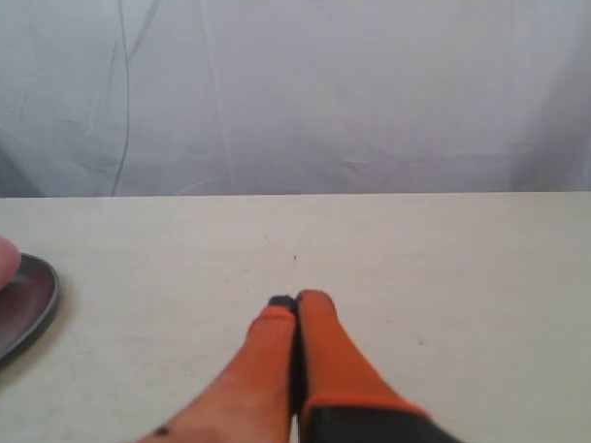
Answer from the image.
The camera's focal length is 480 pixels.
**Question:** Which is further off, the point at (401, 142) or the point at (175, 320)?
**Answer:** The point at (401, 142)

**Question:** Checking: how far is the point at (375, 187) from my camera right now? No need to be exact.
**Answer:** Roughly 80 centimetres

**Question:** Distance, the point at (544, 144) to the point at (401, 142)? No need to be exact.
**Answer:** Roughly 21 centimetres

